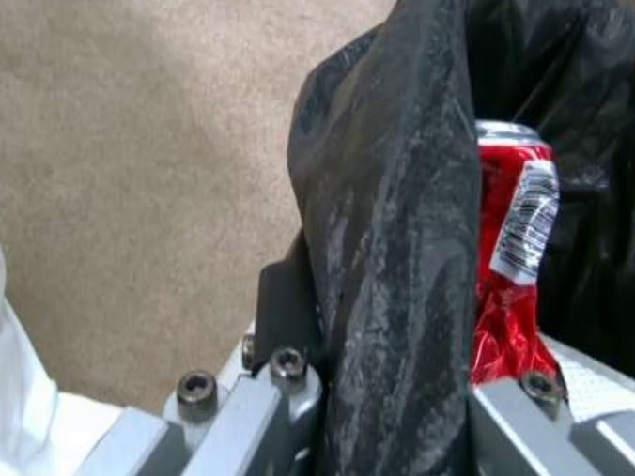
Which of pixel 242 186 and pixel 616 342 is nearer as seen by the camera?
pixel 616 342

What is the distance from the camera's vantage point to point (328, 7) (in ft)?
3.326

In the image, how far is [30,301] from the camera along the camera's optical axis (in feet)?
1.422

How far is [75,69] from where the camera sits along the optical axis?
1.998 feet

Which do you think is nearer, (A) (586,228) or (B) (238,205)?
(A) (586,228)

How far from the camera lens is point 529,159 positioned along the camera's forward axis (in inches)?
5.26

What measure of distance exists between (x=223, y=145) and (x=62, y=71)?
223 mm

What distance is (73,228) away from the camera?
49.2 centimetres

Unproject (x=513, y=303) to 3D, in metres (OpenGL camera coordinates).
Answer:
(0.060, -0.015, -0.144)

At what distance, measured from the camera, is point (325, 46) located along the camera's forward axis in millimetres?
923

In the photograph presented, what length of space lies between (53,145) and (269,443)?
1.845 ft

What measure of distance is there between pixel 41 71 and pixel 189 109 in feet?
0.632

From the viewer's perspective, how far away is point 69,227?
1.607 ft

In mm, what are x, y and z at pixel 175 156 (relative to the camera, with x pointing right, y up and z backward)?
(-191, 82, -609)

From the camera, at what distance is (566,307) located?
0.224 meters

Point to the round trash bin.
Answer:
[500, 109]

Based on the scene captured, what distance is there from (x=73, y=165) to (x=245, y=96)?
0.289 m

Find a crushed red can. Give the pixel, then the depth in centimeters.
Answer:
[514,229], 14.0 centimeters

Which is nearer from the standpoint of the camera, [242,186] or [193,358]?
[193,358]
